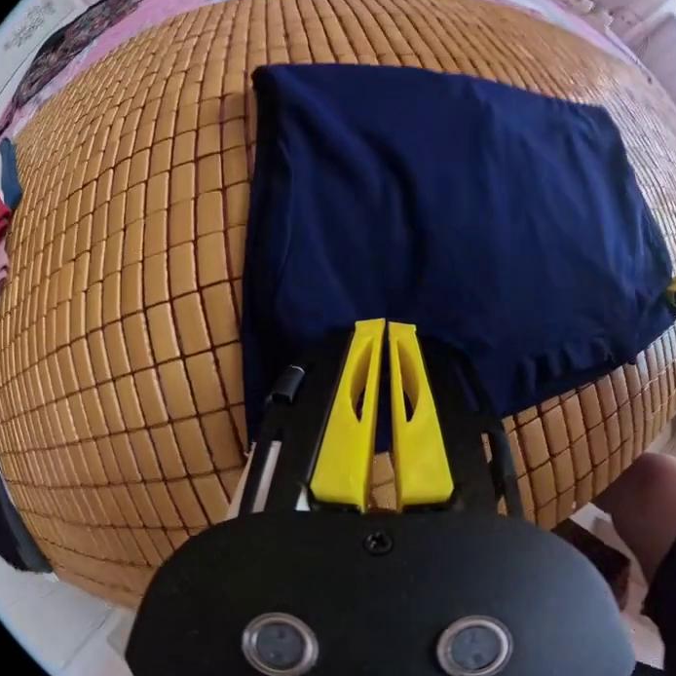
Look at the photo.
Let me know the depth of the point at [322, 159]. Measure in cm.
23.5
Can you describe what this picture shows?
A black gripper with yellow fingers is held over a folded navy blue piece of fabric on a tan tiled mat.
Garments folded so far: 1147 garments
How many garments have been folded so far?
So far, 1147 garments have been folded.
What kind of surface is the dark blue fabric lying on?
It is lying on a tan mat made of many small rectangular tiles.
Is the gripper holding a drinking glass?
No, there is no drinking glass in the gripper.
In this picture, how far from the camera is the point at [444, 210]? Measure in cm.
23.2
